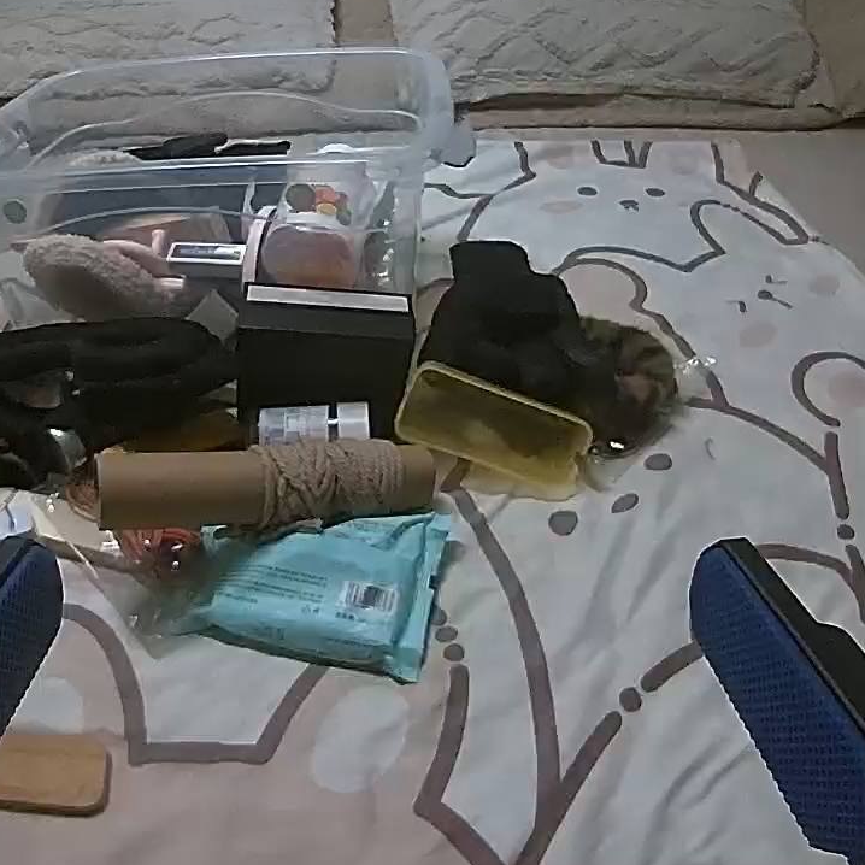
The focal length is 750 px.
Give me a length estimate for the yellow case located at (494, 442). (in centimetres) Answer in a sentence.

In the real world, the longest dimension of the yellow case located at (494, 442) is about 12.8 cm.

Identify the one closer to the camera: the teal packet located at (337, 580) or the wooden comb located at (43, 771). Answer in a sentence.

Between the teal packet located at (337, 580) and the wooden comb located at (43, 771), the lens is nearest to the wooden comb.

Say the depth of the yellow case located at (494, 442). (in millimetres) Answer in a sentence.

The yellow case located at (494, 442) has a depth from the camera of 460 mm.

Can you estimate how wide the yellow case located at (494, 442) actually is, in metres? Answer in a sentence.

The width of the yellow case located at (494, 442) is 0.055 m.

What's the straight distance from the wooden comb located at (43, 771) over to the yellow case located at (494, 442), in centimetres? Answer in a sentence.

The estimated distance from the yellow case located at (494, 442) to the wooden comb located at (43, 771) is 32.7 cm.

